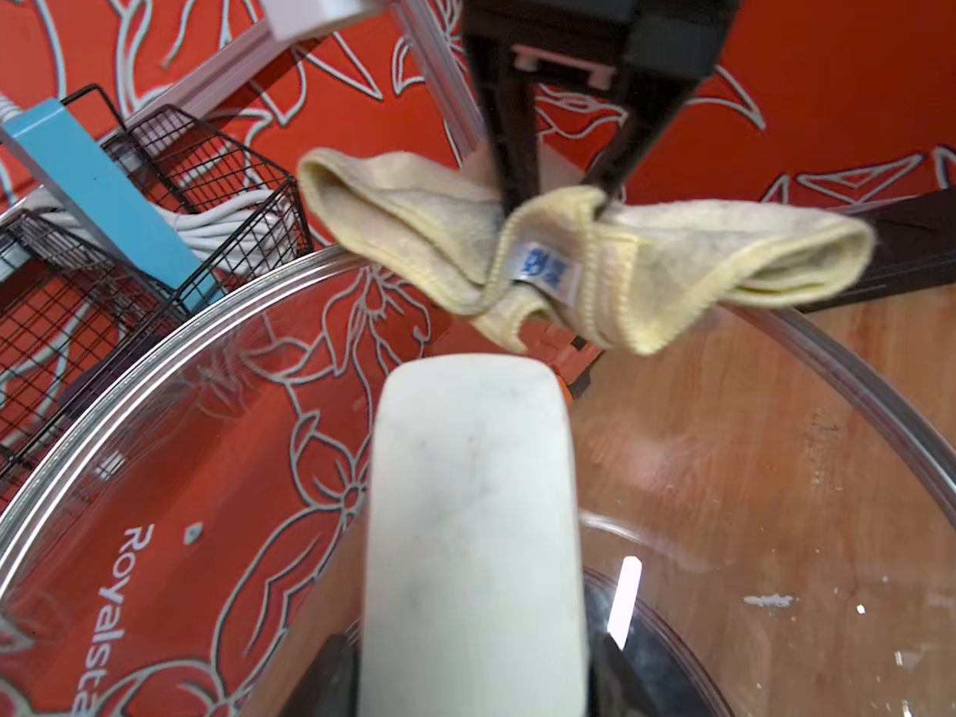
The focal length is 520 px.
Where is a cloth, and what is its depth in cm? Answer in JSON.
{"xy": [618, 272], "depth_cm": 14.9}
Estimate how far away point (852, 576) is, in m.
0.33
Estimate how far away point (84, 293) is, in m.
0.41
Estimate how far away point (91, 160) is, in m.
0.30
